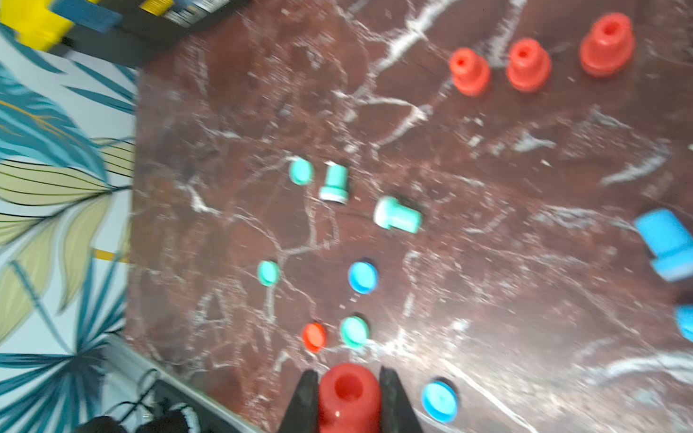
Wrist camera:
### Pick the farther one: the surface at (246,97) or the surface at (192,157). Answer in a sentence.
The surface at (192,157) lies farther out.

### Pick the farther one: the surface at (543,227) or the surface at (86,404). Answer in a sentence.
The surface at (86,404) lies farther out.

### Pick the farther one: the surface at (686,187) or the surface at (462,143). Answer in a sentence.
The surface at (462,143) lies farther out.

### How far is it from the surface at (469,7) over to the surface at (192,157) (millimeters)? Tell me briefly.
Straight line: 412 mm.

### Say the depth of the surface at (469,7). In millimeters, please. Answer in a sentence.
That's 256 mm.

